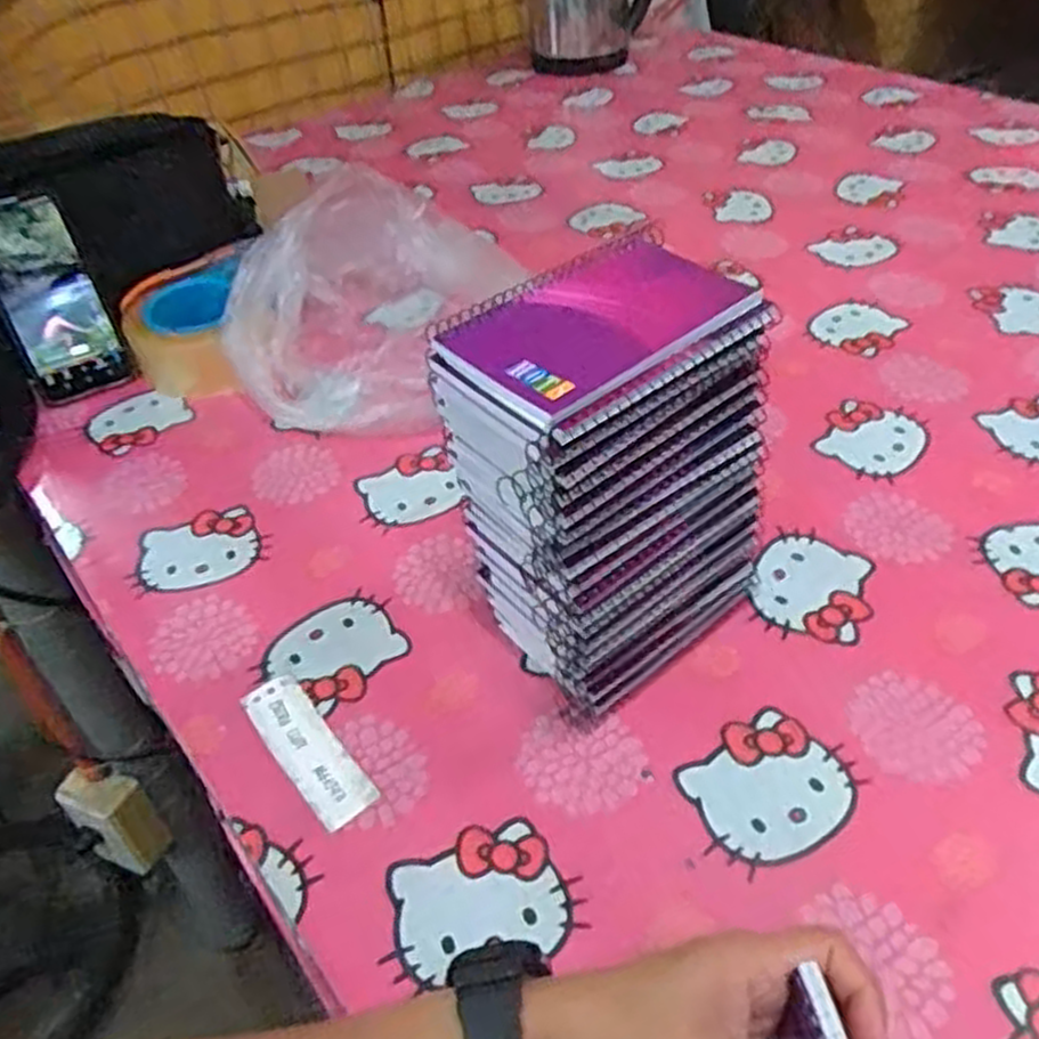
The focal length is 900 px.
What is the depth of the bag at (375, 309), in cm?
77.0
